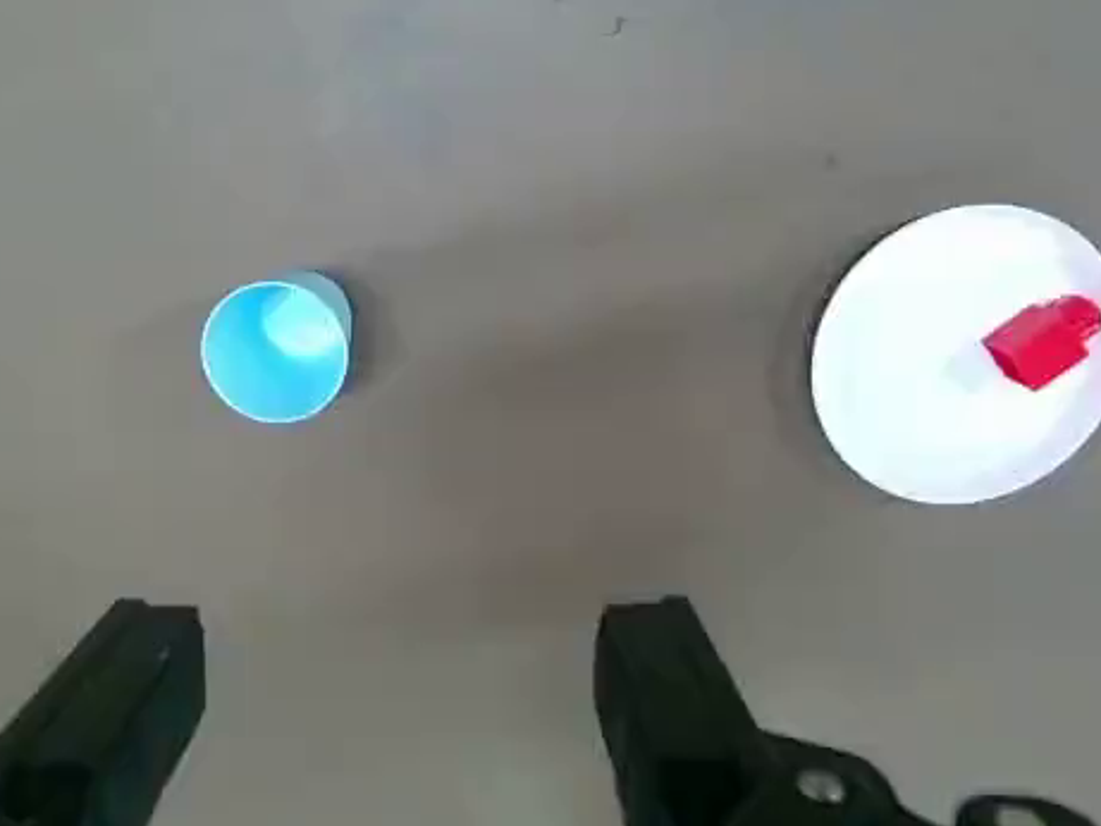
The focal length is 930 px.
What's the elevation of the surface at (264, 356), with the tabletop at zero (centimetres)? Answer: roughly 2.3 centimetres
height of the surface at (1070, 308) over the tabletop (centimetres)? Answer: roughly 1.9 centimetres
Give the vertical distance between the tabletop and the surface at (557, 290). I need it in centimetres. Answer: roughly 0.0 centimetres
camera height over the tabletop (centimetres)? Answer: roughly 53.9 centimetres
